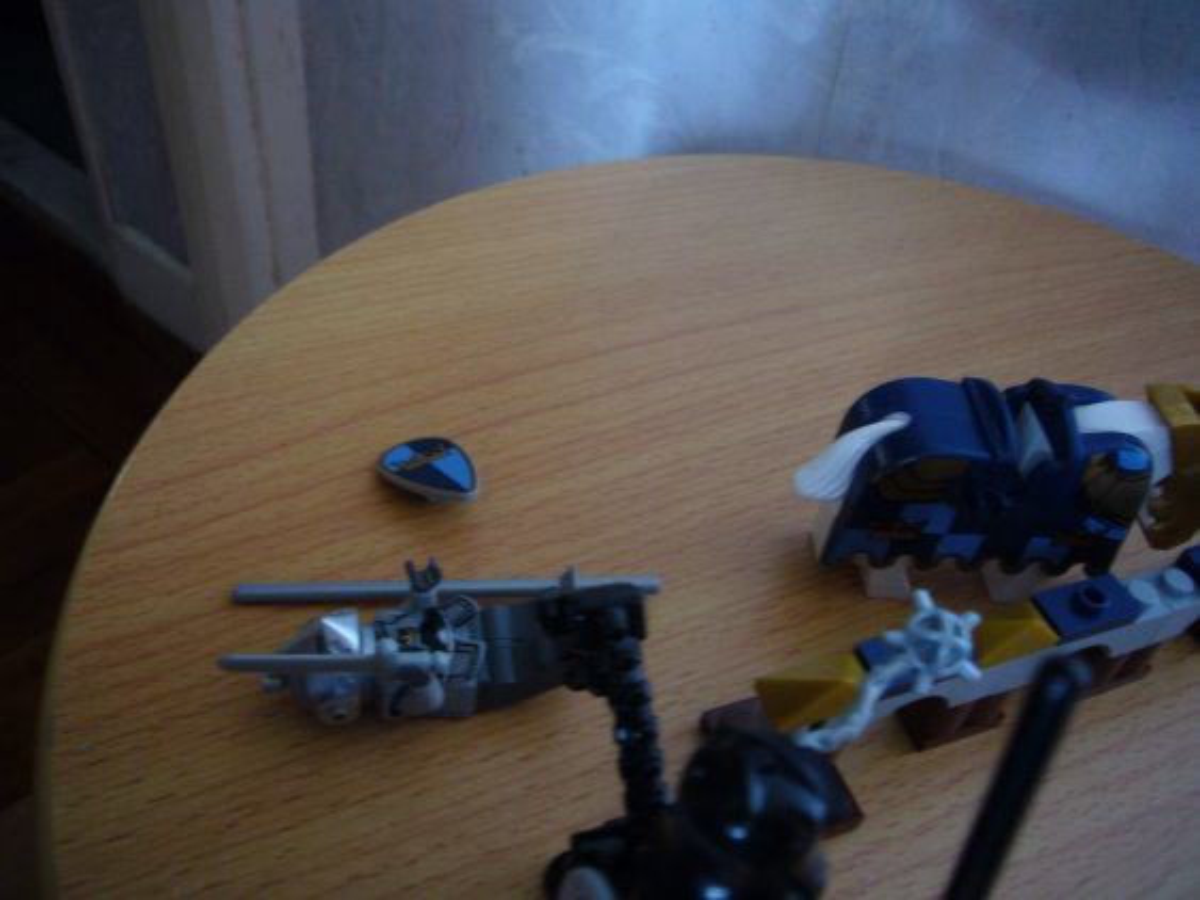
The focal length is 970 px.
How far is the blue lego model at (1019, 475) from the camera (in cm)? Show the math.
Edges: (792, 487), (1199, 487)
Actual size ≈ 7.1 cm
Apparent size = 1199 − 792 = 407 px
Distance from the camera = focal length × actual size / apparent size = 970 × 7.1 / 407 = 16.9 cm
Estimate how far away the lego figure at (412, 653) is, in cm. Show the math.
Edges: (225, 656), (643, 636)
Actual size ≈ 6.5 cm
Apparent size = √((643 − 225)² + (656 − 636)²) = 418 px
Distance from the camera = focal length × actual size / apparent size = 970 × 6.5 / 418 = 15.1 cm
